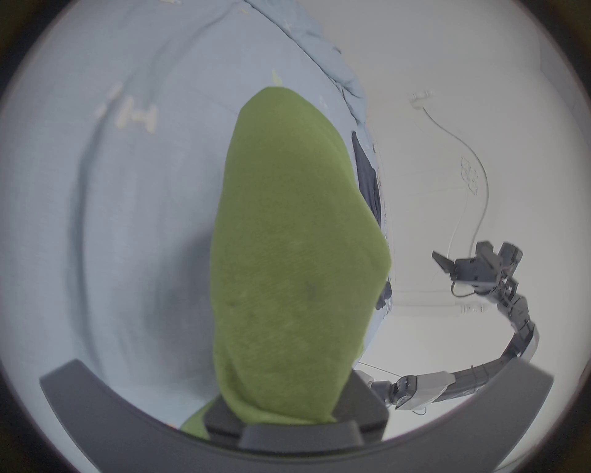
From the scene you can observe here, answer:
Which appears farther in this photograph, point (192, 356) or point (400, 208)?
point (400, 208)

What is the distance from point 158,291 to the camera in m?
0.081

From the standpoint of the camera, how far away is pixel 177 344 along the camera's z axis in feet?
0.271

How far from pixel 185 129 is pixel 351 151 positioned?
0.502 m

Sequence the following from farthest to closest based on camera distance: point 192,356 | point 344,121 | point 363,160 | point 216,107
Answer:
point 363,160 > point 344,121 > point 216,107 > point 192,356

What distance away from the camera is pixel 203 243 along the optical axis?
110 millimetres

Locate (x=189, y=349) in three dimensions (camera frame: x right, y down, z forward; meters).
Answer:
(-0.078, 0.083, 0.088)

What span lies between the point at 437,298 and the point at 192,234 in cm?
100.9

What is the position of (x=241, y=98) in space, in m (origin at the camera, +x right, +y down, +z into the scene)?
(-0.061, -0.157, 0.141)

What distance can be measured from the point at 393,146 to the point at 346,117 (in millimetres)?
557

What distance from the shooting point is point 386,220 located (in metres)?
0.853

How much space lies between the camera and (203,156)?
0.111m

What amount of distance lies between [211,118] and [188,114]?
2.2 cm

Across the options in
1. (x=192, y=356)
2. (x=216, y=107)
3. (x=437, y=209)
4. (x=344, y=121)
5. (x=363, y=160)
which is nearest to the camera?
(x=192, y=356)

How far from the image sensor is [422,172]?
2.402 feet

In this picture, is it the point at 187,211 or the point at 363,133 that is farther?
the point at 363,133

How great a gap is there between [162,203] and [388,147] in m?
1.203

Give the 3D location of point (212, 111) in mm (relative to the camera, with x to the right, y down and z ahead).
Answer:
(-78, -118, 115)

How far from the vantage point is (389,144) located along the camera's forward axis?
2.861 ft

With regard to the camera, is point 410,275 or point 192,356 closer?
point 192,356

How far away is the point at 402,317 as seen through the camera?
27.97 inches

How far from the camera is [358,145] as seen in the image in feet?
1.749

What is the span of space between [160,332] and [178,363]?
0.029 meters
